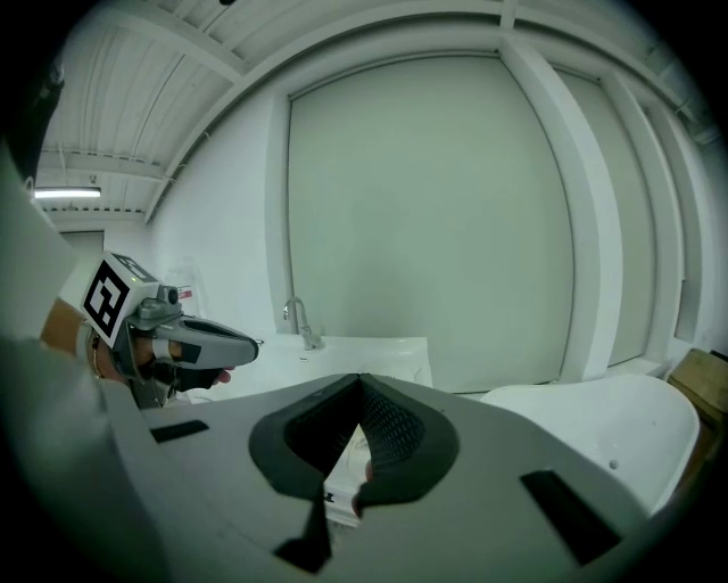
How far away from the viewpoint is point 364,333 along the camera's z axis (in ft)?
2.892

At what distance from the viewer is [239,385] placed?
2.023 ft

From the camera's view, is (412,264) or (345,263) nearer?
(412,264)

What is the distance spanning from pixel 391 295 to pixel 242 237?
95.7cm

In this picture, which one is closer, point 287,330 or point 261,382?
point 261,382

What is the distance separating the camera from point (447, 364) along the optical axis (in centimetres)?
76.4

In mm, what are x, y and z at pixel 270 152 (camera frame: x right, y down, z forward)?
(-576, -849, 830)

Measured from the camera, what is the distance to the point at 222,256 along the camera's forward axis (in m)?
1.017

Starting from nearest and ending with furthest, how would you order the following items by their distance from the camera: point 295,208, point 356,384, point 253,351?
point 356,384 → point 253,351 → point 295,208

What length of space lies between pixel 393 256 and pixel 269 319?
0.763 m

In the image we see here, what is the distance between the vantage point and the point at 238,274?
3.169ft

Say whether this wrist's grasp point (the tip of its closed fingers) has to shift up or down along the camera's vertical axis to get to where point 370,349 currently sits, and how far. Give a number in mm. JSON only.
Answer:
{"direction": "down", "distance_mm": 209}

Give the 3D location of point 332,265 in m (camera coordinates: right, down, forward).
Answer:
(-0.159, -0.118, 0.900)

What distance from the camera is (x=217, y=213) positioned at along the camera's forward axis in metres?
1.008

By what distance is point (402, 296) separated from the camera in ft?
2.639

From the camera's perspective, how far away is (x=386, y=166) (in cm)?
76.0

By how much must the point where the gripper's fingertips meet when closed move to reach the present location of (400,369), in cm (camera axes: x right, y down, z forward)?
(14.5, 23.9, 46.9)

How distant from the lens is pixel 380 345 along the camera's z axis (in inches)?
27.90

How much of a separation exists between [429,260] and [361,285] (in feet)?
1.149

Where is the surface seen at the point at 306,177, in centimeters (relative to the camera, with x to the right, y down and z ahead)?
(-33.6, -66.7, 90.3)

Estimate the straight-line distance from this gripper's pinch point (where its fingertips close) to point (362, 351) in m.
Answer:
0.639

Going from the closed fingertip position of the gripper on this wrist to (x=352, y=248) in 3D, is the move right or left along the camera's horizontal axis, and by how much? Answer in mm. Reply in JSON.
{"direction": "left", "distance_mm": 46}

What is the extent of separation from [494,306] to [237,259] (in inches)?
57.71

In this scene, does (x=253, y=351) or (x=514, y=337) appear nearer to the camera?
(x=253, y=351)

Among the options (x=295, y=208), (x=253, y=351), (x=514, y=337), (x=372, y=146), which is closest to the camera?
(x=253, y=351)

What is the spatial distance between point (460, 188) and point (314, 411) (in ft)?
3.027

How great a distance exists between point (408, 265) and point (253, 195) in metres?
0.995
